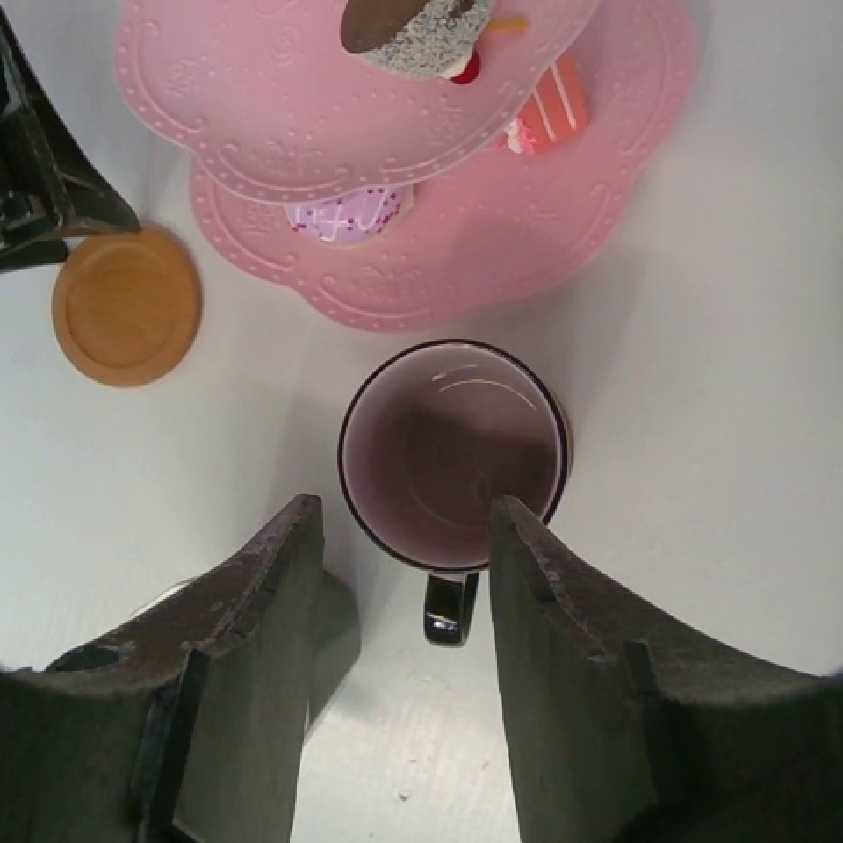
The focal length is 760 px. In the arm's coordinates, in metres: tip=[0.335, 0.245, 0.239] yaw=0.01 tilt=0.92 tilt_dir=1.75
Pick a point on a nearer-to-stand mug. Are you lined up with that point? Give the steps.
Nearer-to-stand mug: pixel (453, 452)
Going straight down, the gripper lands at: (509, 459)
Offset right in the picture ≈ -0.027 m
Offset up in the picture ≈ 0.003 m
Picture right, in the arm's axes = (cos(yaw), sin(yaw)) = (cos(0.01), sin(0.01)) = (1.000, 0.010)
Picture up, in the arm's axes = (-sin(yaw), cos(yaw)) = (-0.010, 1.000)
Move = offset right * picture right + offset up * picture up = -0.027 * (1.000, 0.010) + 0.003 * (-0.010, 1.000) = (-0.027, 0.003) m
Goal = tip + move = (0.335, 0.245) + (-0.027, 0.003) = (0.308, 0.248) m
Length of the move = sqrt((-0.027)^2 + 0.003^2) = 0.027 m
Lined up (within 0.02 m)? 0.027 >= 0.02, so no
